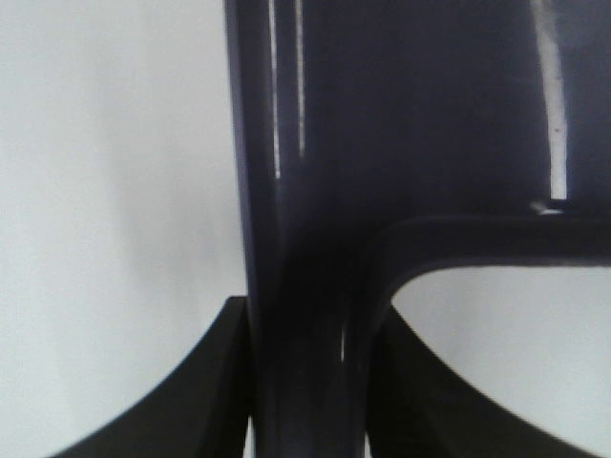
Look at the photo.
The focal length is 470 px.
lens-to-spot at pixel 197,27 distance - 166 millimetres.
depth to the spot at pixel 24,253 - 188 millimetres.
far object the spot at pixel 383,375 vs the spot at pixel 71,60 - The spot at pixel 71,60.
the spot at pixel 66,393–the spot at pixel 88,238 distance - 69 millimetres.
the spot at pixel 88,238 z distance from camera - 185 millimetres.
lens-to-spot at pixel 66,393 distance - 199 millimetres.
